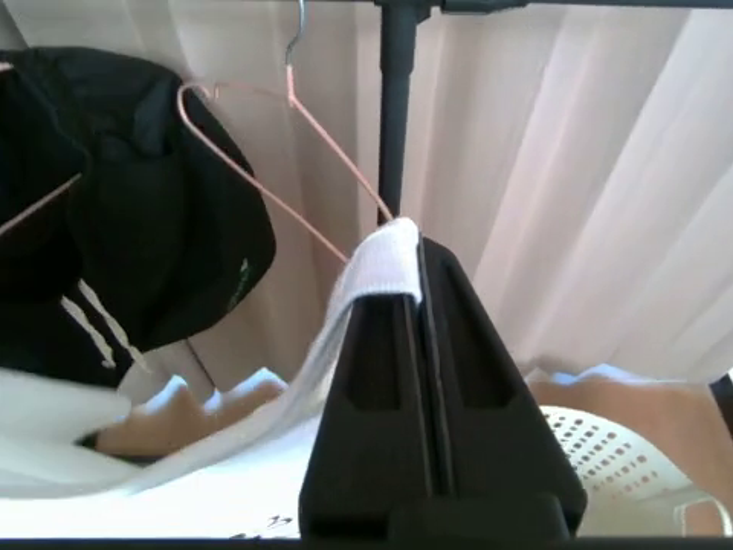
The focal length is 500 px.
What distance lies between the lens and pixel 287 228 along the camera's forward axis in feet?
3.058

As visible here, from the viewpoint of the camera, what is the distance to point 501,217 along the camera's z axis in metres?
0.890

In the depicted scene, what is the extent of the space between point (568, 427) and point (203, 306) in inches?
33.66

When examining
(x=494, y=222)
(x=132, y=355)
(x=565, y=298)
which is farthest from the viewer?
(x=565, y=298)

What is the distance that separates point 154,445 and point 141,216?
100.9 centimetres

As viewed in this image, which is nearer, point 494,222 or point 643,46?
point 643,46

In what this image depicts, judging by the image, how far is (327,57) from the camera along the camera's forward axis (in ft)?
2.148

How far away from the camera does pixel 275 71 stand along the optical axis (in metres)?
0.678

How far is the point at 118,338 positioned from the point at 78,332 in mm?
60

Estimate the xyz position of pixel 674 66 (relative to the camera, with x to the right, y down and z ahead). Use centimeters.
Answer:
(40.8, -27.6, 64.8)

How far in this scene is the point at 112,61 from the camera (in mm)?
464

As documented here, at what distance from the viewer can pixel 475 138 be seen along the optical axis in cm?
75.5

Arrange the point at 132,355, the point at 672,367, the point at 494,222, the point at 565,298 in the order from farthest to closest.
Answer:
the point at 672,367 > the point at 565,298 > the point at 494,222 > the point at 132,355

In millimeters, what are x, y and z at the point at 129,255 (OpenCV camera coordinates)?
(-267, -21, 558)

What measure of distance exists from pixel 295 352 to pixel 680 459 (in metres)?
1.088

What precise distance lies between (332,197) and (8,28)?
0.480 m

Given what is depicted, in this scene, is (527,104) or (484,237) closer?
(527,104)

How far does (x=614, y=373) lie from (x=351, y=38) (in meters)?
1.209

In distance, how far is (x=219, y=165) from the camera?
586 mm

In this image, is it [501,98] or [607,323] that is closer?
[501,98]

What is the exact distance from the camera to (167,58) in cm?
64.1

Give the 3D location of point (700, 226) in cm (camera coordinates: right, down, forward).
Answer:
(60.8, -8.8, 89.1)

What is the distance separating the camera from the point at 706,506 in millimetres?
911
